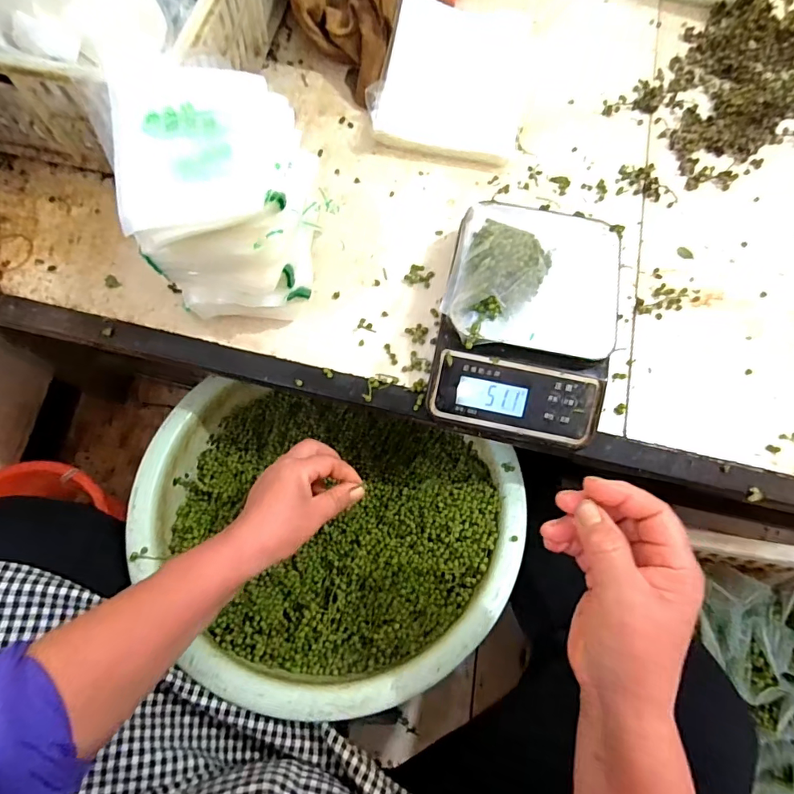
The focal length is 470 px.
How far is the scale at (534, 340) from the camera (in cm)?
43.5
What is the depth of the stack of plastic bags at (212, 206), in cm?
40.9
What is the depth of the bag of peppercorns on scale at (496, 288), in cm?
40.2
